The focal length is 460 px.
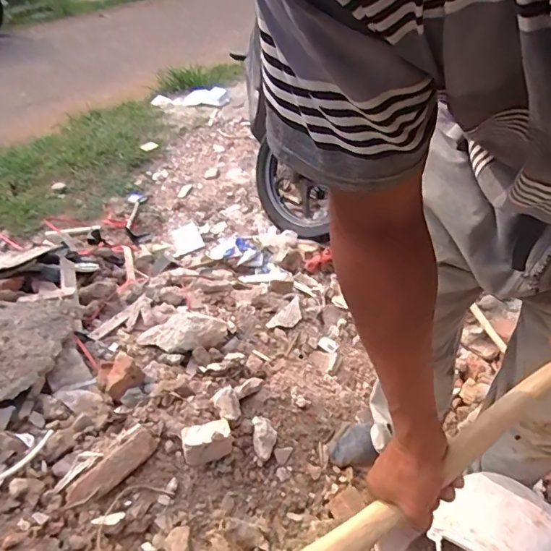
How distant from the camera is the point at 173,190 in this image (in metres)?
1.988

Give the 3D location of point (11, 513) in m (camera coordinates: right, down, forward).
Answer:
(-0.396, 0.357, 0.694)

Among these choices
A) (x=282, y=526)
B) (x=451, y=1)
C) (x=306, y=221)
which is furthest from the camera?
(x=306, y=221)

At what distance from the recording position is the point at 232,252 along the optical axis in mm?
1537

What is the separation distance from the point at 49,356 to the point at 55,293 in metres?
0.259

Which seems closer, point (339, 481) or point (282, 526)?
point (282, 526)

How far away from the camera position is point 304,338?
1222 millimetres

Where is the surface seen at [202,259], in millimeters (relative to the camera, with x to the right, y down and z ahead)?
(-250, -55, 1575)

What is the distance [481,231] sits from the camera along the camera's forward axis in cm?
56.1

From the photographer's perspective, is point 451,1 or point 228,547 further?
point 228,547

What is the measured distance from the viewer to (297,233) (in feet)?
5.290

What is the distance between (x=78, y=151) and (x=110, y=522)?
1.863m

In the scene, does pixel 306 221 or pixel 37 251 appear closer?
pixel 37 251

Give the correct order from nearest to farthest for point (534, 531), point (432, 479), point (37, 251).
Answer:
point (432, 479)
point (534, 531)
point (37, 251)

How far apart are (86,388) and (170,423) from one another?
22.6 cm

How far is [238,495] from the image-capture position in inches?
33.42

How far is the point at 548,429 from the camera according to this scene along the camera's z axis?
0.662m

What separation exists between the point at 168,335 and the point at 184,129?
1.703 m

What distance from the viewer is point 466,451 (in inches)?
19.25

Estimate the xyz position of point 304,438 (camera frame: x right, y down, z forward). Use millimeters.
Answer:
(59, 331, 939)

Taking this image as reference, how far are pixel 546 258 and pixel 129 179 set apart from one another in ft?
6.097

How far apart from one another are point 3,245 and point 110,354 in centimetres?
86.2

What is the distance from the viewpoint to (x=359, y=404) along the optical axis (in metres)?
1.081
